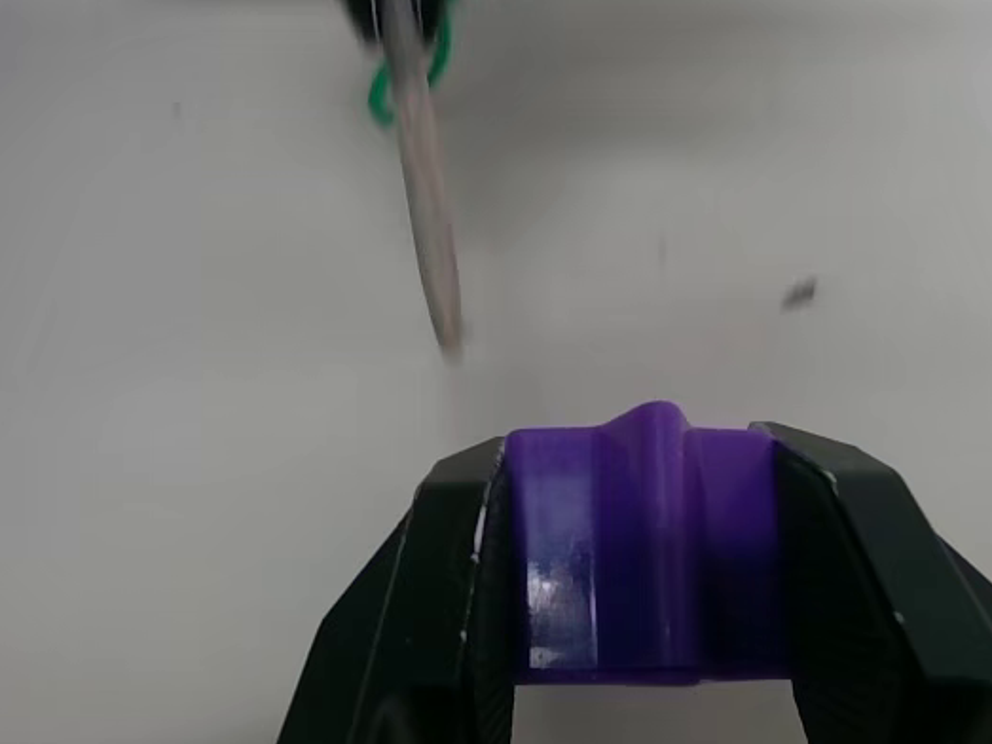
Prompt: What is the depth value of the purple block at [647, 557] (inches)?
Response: 3.1 in or so.

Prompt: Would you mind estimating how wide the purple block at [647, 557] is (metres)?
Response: That'd be about 0.029 m.

